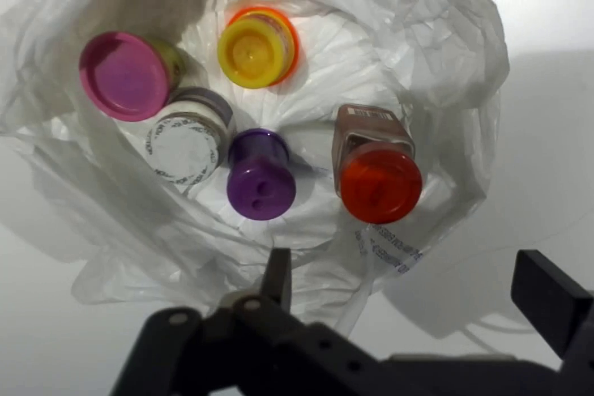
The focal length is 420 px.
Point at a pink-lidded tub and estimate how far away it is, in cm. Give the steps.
Position in the image: (124, 76)
Edges: (122, 121), (138, 36)
Size in pixels = sqrt((138 - 122)^2 + (121 - 36)^2) = 86 px
Real size: about 5.1 cm
Distance = focal length * real size / size in pixels = 420 * 5.1 / 86 = 24.9 cm
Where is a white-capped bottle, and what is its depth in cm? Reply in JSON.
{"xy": [184, 150], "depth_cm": 23.0}
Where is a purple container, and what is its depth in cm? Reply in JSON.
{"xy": [261, 189], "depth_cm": 26.9}
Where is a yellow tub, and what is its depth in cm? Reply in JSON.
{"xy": [253, 51], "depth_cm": 23.7}
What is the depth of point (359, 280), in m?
0.265
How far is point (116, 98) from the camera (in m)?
0.251
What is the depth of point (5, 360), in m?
0.430
